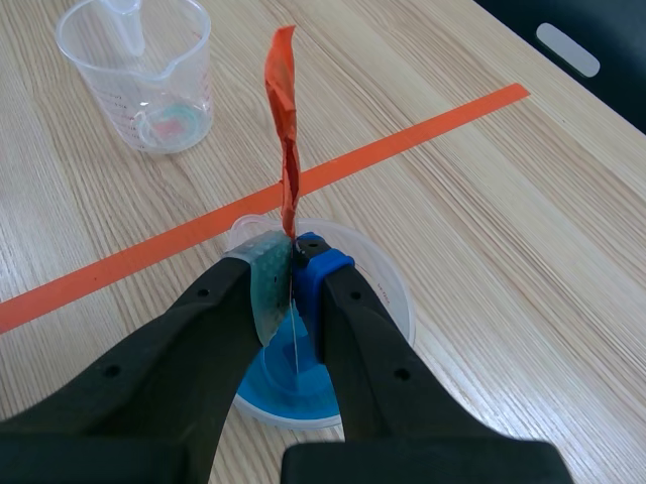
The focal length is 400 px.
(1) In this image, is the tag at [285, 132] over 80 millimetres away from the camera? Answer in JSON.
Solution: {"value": true}
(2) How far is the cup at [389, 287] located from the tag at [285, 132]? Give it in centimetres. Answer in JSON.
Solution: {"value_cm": 19.1}
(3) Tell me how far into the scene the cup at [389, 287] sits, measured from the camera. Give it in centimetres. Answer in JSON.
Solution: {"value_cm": 28.0}
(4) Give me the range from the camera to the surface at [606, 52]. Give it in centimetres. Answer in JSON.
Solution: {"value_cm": 42.8}
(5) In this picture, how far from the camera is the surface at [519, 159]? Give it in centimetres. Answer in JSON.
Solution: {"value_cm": 35.0}
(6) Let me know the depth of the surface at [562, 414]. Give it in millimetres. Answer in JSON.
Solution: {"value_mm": 248}
